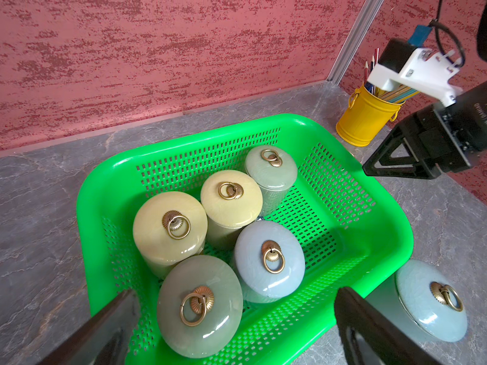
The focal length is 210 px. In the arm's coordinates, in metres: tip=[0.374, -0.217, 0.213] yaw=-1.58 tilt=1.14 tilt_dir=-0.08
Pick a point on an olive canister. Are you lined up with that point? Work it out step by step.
Olive canister: pixel (199, 307)
Spot straight below the gripper: (215, 325)
Error right in the image ~ -0.015 m
Error up in the image ~ 0.012 m
Image right, in the arm's axes = (cos(yaw), sin(yaw)) = (cos(-1.58), sin(-1.58)) = (-0.009, -1.000)
Image up, in the arm's axes = (-sin(yaw), cos(yaw)) = (1.000, -0.009)
Move = error right * image right + error up * image up = -0.015 * (-0.009, -1.000) + 0.012 * (1.000, -0.009) = (0.012, 0.015) m
New position = tip + move = (0.374, -0.217) + (0.012, 0.015) = (0.386, -0.202) m
Length of the move = sqrt(0.012**2 + 0.015**2) = 0.019 m
Lined up (within 0.02 m)? 0.019 < 0.02, so yes
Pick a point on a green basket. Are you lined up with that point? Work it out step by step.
Green basket: pixel (390, 228)
Spot straight below the gripper: (215, 325)
Error right in the image ~ 0.233 m
Error up in the image ~ 0.108 m
Image right, in the arm's axes = (cos(yaw), sin(yaw)) = (cos(-1.58), sin(-1.58)) = (-0.009, -1.000)
Image up, in the arm's axes = (-sin(yaw), cos(yaw)) = (1.000, -0.009)
Move = error right * image right + error up * image up = 0.233 * (-0.009, -1.000) + 0.108 * (1.000, -0.009) = (0.106, -0.234) m
New position = tip + move = (0.374, -0.217) + (0.106, -0.234) = (0.480, -0.451) m
Length of the move = sqrt(0.106**2 + (-0.234)**2) = 0.257 m
Lined up (within 0.02 m)? 0.257 >= 0.02, so no
